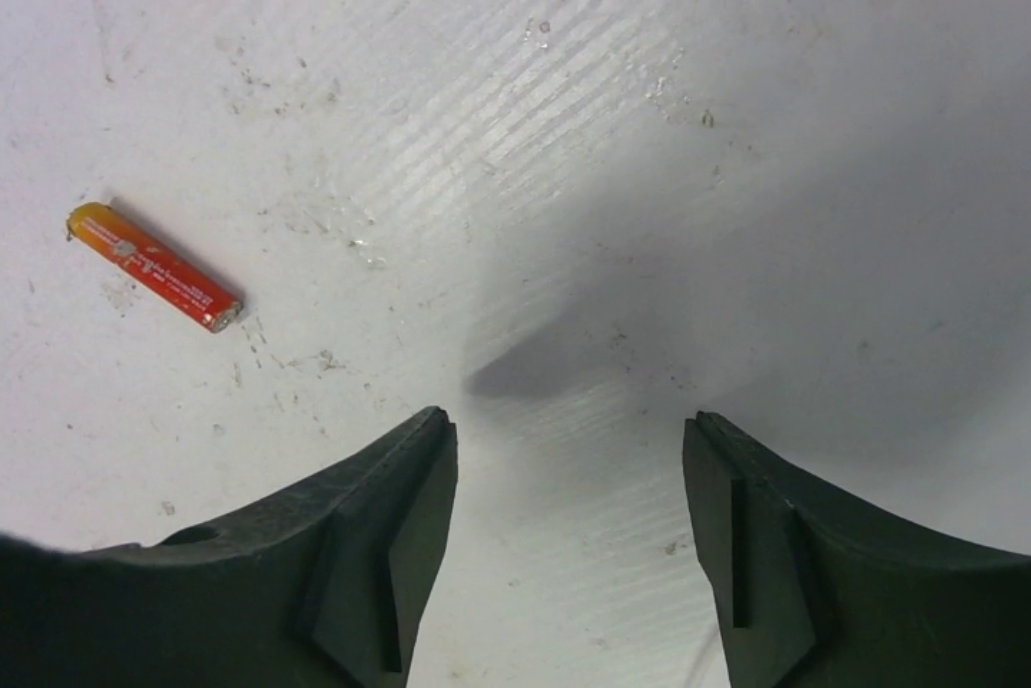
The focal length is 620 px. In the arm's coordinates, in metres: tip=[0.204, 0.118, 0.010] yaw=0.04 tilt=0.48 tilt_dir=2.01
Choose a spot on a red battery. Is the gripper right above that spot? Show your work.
Red battery: pixel (153, 267)
Spot straight below the gripper: (573, 406)
Error right in the picture ≈ -0.105 m
Error up in the picture ≈ 0.032 m
Picture right, in the arm's axes = (cos(yaw), sin(yaw)) = (cos(0.04), sin(0.04)) = (0.999, 0.040)
Picture up, in the arm's axes = (-sin(yaw), cos(yaw)) = (-0.040, 0.999)
Move = error right × picture right + error up × picture up = -0.105 × (0.999, 0.040) + 0.032 × (-0.040, 0.999) = (-0.106, 0.028) m
New position = tip + move = (0.204, 0.118) + (-0.106, 0.028) = (0.098, 0.146) m
Distance to move = √((-0.106)² + 0.028²) = 0.110 m
Lined up (within 0.02 m)? 0.110 ≥ 0.02, so no
